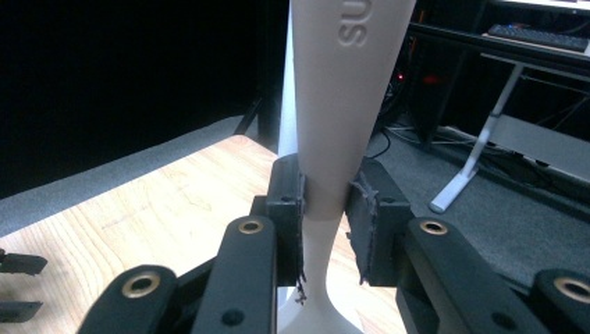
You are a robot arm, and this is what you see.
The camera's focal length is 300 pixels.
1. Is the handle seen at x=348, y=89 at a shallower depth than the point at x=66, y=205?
Yes
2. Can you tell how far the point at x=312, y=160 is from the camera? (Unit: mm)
83 millimeters
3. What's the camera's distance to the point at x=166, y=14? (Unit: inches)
47 inches
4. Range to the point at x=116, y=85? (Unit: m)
1.20 meters
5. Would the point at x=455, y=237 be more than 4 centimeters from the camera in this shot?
Yes
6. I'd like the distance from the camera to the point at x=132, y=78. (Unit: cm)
123 centimeters
